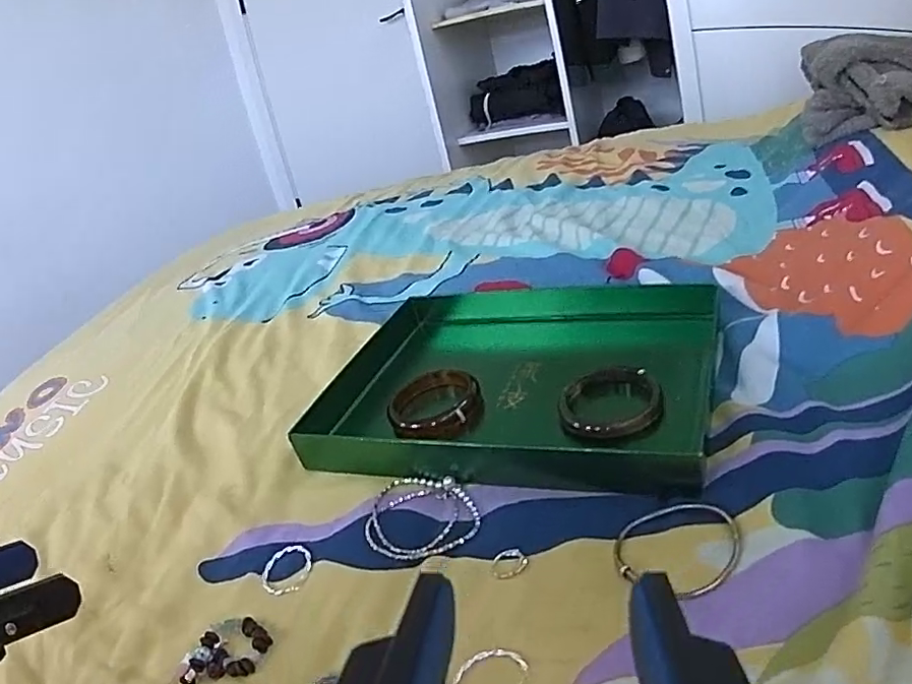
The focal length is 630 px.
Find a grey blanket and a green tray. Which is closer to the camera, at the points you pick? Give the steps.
Grey blanket: pixel (875, 80), depth ≈ 65.8 cm
Green tray: pixel (526, 342), depth ≈ 55.1 cm
Comparison: 55.1 < 65.8
Closer: green tray
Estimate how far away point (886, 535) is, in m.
0.274
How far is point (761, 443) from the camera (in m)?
0.367
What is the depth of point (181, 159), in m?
2.035
